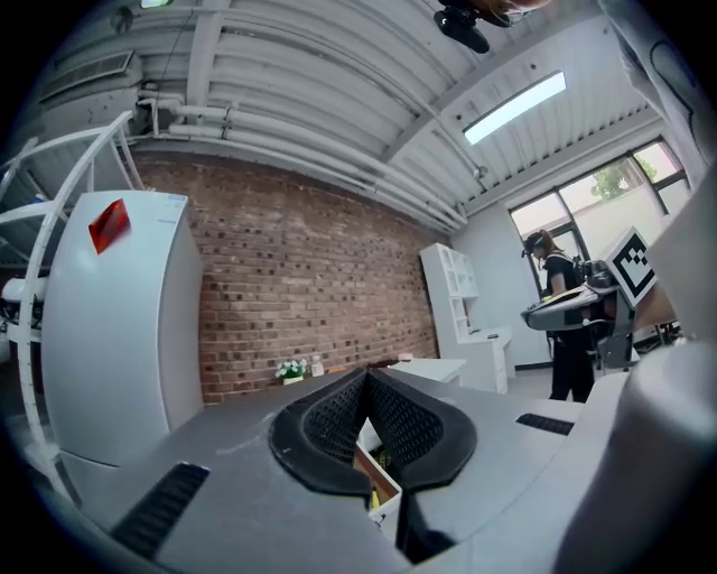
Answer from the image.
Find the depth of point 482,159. 1.68 m
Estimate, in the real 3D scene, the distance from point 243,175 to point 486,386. 2.86 m
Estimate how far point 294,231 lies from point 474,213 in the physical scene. 2.92 m
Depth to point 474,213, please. 2.53 m
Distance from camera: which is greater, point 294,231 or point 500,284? point 500,284
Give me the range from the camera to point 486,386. 1.27 m
